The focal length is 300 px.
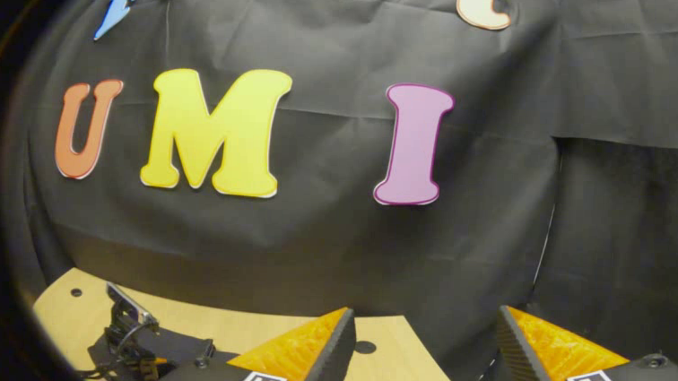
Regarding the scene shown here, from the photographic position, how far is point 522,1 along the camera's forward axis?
557 millimetres

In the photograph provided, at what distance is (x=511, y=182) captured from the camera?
66.6 centimetres

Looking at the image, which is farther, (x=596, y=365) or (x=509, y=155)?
(x=509, y=155)

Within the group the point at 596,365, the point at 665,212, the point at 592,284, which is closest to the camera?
the point at 596,365

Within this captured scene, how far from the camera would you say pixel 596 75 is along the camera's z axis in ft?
1.51

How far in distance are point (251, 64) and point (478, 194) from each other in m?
0.65

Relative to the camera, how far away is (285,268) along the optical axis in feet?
2.19

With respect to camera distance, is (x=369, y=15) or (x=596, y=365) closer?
(x=596, y=365)

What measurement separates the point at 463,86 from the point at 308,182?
43.6cm

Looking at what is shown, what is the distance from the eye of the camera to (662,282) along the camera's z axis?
0.30m

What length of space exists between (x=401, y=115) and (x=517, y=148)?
13.22 inches

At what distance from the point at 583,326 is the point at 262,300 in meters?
0.88

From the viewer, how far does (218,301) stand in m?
0.67

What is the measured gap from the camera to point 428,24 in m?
0.59

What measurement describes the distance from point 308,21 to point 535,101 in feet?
2.08

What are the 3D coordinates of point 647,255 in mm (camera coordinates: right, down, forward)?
(669, 173, 353)

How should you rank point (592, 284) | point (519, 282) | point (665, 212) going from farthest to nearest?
1. point (519, 282)
2. point (592, 284)
3. point (665, 212)

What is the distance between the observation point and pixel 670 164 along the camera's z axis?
1.002 ft

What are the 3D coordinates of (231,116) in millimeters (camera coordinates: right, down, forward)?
(-239, -172, 580)

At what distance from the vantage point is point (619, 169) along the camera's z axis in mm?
448

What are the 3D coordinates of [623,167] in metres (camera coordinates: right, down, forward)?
(0.655, -0.070, 0.435)

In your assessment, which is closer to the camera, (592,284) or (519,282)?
(592,284)

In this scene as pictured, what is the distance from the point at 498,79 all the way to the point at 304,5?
0.52 m
